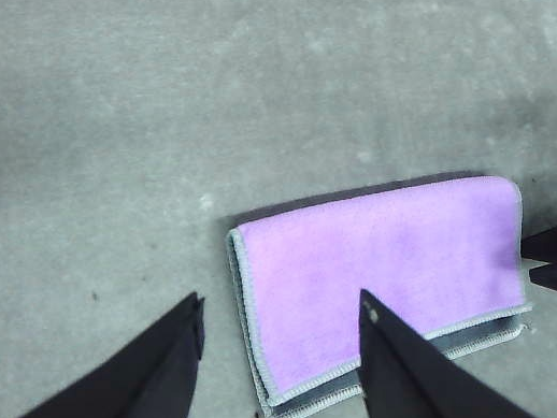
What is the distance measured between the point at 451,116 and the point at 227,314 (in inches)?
9.56

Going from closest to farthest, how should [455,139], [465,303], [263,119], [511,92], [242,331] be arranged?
[242,331] → [263,119] → [465,303] → [455,139] → [511,92]

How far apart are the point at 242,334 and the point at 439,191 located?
175mm

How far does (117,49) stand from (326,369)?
0.24 metres

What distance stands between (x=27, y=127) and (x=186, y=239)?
11.2cm

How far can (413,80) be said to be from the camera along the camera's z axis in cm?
39.1

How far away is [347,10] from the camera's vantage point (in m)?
0.38

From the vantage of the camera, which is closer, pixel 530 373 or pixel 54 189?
pixel 54 189

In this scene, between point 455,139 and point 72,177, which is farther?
point 455,139

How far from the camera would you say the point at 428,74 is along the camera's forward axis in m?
0.40

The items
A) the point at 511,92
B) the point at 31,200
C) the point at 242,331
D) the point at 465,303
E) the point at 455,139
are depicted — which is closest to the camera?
the point at 31,200

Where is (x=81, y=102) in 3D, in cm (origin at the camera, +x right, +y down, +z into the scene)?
(-11.9, -6.4, 29.4)

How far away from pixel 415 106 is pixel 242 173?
0.16m

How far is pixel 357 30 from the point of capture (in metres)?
0.38

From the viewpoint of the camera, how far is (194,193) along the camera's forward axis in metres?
0.31

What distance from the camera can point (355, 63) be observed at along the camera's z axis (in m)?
0.37

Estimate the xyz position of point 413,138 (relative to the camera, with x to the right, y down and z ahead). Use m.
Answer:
(0.107, -0.056, 0.385)

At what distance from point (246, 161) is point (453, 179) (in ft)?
0.58

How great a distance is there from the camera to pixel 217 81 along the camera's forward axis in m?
0.33

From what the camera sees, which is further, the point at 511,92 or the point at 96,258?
the point at 511,92

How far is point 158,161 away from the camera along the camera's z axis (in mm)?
308

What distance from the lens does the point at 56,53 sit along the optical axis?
0.29 meters

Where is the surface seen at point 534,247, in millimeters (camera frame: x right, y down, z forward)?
(203, 31, 391)
